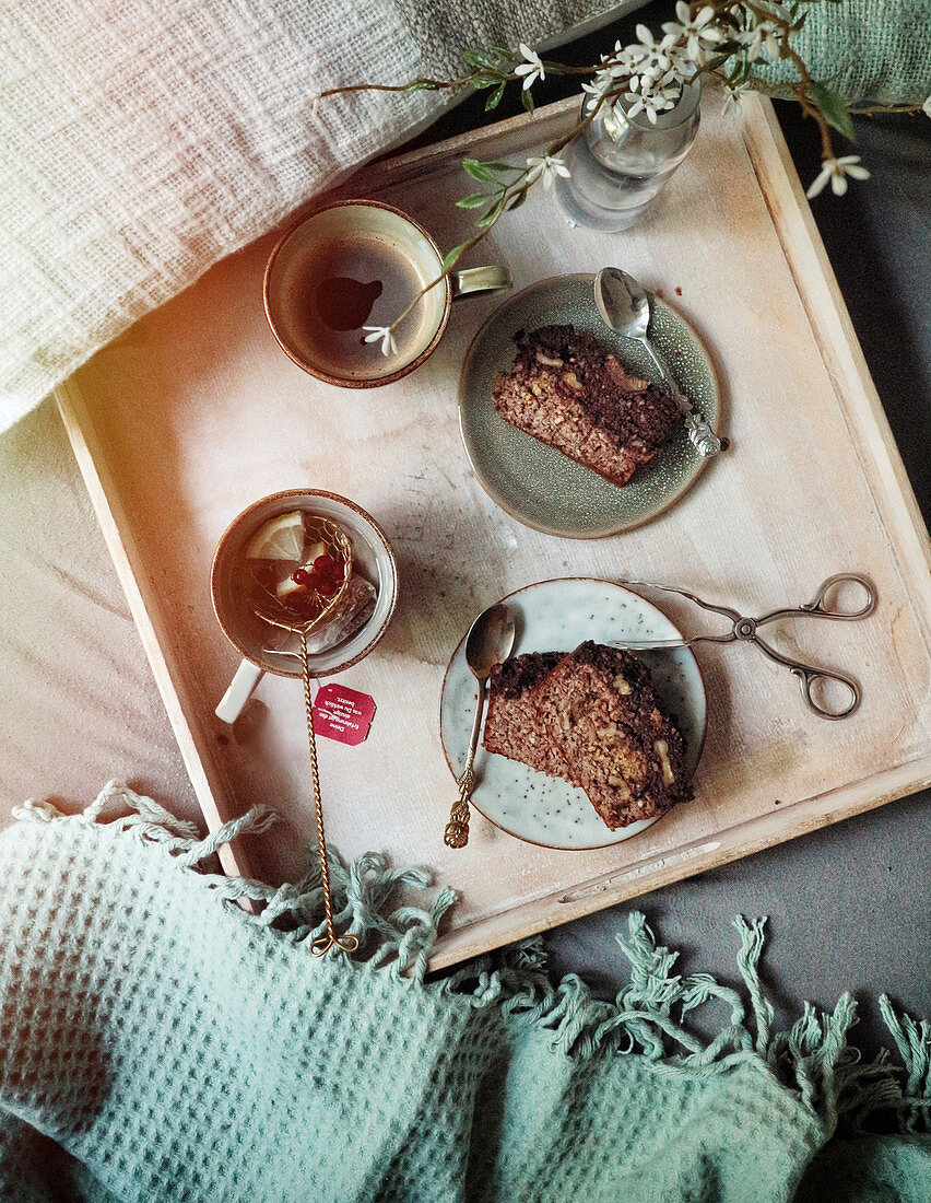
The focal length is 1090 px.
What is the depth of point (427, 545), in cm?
63.2
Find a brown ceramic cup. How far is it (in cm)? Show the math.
Pixel: (363, 291)
Edge pixels: (267, 301), (509, 277)
Apparent size = √((509 − 267)² + (301 − 277)²) = 243 px
Physical size ≈ 13.6 cm
Distance from the camera = focal length × physical size / apparent size = 1090 × 13.6 / 243 = 61.0 cm
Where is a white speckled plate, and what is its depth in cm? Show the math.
Pixel: (565, 633)
Edge pixels: (503, 828), (632, 594)
Apparent size = √((632 − 503)² + (828 − 594)²) = 267 px
Physical size ≈ 15.2 cm
Distance from the camera = focal length × physical size / apparent size = 1090 × 15.2 / 267 = 62.1 cm
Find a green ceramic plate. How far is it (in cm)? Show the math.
Pixel: (543, 466)
Edge pixels: (555, 276), (596, 538)
Apparent size = √((596 − 555)² + (538 − 276)²) = 265 px
Physical size ≈ 15.2 cm
Distance from the camera = focal length × physical size / apparent size = 1090 × 15.2 / 265 = 62.5 cm
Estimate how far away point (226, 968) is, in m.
0.60
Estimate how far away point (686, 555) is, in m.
0.64
